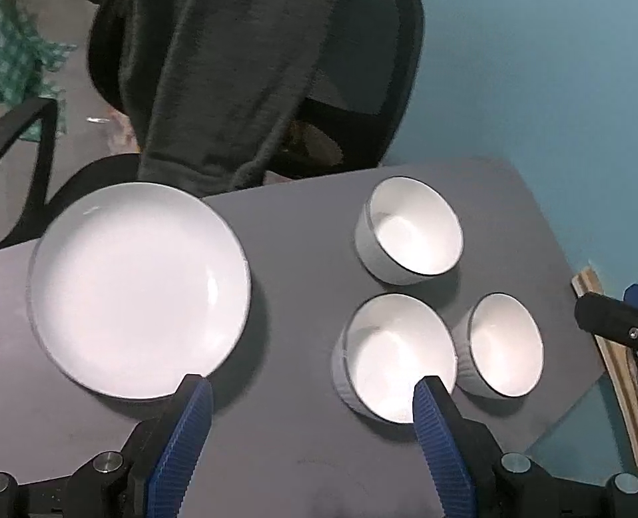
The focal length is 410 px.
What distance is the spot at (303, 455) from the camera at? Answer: It's about 31.4 cm away.
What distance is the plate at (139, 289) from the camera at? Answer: It's about 31.8 cm away.
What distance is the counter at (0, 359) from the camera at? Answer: It's about 25.4 cm away.
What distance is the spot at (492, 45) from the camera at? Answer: It's about 55.6 cm away.
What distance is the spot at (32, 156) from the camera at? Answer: It's about 100.4 cm away.
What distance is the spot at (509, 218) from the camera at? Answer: It's about 53.5 cm away.
